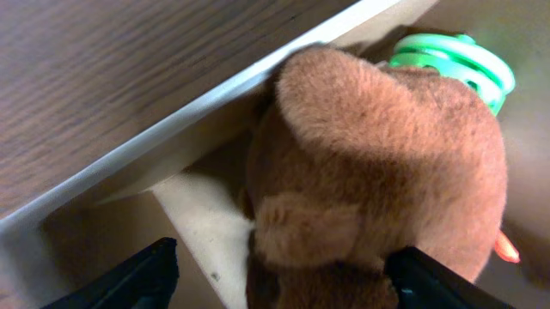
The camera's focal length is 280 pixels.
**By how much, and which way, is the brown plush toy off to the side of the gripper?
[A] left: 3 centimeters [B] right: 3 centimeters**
B

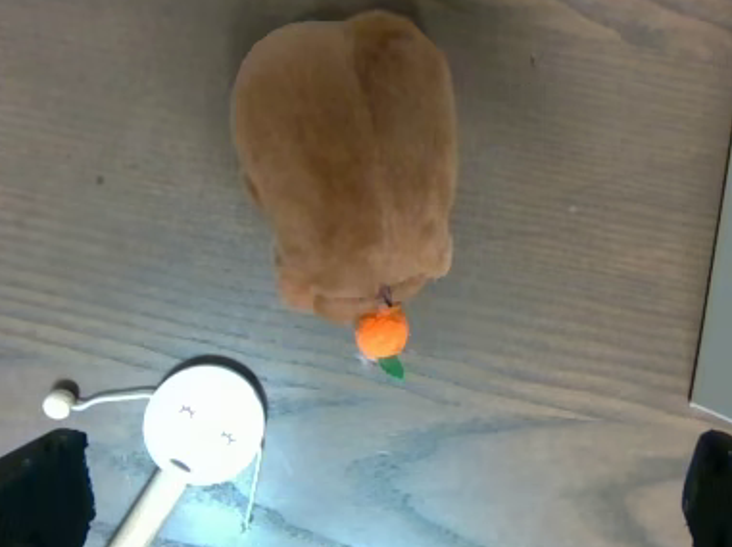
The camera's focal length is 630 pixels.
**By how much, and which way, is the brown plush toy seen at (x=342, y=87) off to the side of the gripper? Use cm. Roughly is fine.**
left: 1 centimeter

